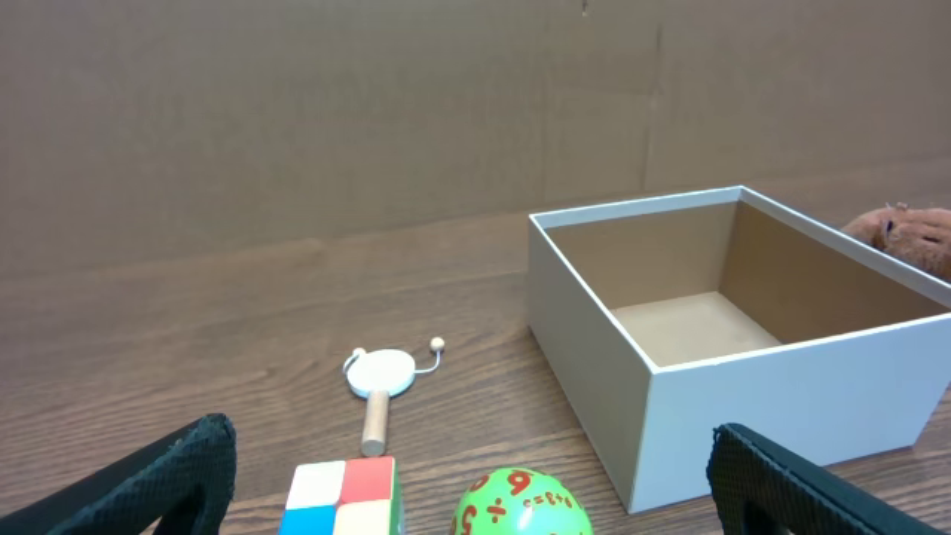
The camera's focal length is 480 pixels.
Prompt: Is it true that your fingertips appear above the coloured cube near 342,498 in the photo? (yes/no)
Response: Yes.

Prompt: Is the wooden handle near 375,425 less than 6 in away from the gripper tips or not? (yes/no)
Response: No.

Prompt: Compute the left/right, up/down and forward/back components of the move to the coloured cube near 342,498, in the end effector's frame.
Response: Left: 2.5 in, then down: 4.9 in, then forward: 3.3 in.

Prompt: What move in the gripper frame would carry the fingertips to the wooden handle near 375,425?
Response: Left: 2.6 in, then down: 6.0 in, then forward: 6.4 in.

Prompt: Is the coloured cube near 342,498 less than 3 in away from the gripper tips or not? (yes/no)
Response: No.

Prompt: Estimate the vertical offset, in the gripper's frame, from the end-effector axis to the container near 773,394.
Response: Down: 3.4 in.

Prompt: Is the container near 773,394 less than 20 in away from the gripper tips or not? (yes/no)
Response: Yes.

